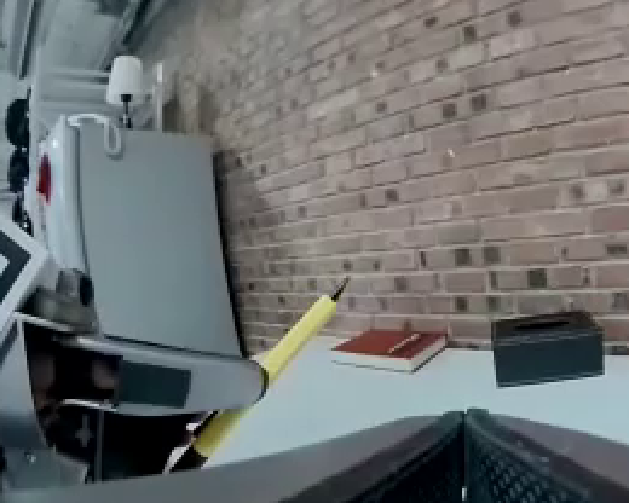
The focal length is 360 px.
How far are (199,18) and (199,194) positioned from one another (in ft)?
3.10

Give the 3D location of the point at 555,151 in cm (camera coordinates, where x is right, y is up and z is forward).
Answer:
(45.7, 20.1, 58.9)

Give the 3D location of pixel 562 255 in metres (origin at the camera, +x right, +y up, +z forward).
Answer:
(0.481, -0.014, 0.607)

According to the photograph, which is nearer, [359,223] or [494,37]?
[494,37]

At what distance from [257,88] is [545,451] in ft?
4.70

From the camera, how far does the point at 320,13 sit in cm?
105.3

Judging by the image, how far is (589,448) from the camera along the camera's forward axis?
0.211ft

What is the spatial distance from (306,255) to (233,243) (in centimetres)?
44.8

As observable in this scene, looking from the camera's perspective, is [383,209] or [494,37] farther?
[383,209]

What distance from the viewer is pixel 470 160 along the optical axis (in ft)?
2.42

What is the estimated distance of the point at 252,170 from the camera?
1.38 meters

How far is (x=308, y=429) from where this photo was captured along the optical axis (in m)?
0.63

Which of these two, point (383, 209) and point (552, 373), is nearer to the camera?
point (552, 373)

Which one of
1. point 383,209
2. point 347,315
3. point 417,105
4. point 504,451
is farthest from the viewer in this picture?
point 347,315

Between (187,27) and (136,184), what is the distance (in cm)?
104.0

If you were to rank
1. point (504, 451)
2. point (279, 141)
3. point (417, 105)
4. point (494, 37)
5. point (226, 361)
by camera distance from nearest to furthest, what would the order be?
point (504, 451)
point (226, 361)
point (494, 37)
point (417, 105)
point (279, 141)

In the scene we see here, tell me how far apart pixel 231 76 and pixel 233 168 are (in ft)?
1.22

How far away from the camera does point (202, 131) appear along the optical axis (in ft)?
5.50

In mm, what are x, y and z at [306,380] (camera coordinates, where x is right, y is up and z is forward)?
(-29, -293, 853)

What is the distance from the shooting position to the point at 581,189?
0.56 m

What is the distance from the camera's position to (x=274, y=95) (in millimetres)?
1250

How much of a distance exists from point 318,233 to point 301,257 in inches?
4.71

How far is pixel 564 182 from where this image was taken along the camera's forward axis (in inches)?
22.96
